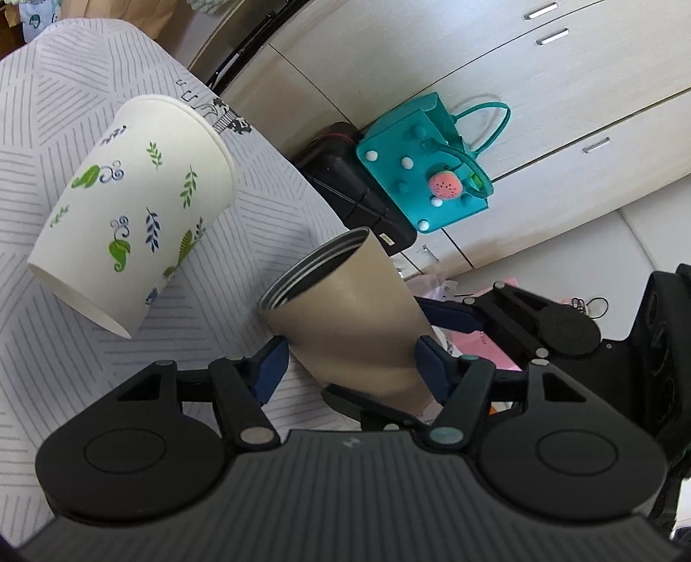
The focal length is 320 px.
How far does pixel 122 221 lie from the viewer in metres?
0.085

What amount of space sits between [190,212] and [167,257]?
1.9cm

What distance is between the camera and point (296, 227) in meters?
0.233

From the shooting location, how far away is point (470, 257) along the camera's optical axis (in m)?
1.156

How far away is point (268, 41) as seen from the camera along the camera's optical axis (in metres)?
0.650

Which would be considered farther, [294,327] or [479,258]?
[479,258]

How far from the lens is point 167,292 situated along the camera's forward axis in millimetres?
142

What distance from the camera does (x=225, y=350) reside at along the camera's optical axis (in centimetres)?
15.7

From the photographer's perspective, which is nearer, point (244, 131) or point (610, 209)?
point (244, 131)

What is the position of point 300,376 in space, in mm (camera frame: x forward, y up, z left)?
(189, -68, 30)

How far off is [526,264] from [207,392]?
46.81 inches

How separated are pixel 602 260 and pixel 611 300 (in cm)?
16.6

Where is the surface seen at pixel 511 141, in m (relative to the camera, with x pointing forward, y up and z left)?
(0.771, 0.351, -0.455)

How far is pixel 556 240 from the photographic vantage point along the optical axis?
1023 mm

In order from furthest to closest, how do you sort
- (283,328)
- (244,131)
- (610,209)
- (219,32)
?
(610,209) → (219,32) → (244,131) → (283,328)

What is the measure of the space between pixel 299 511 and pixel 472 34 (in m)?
0.844

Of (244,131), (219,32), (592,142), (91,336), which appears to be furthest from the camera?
(219,32)

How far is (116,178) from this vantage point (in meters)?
0.085

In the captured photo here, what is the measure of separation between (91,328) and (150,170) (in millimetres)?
76

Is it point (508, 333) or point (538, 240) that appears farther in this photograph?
point (538, 240)

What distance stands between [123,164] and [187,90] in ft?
0.442

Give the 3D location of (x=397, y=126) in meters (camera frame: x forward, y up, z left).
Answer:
(0.622, 0.291, -0.101)

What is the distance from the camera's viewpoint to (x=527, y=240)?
104.6cm
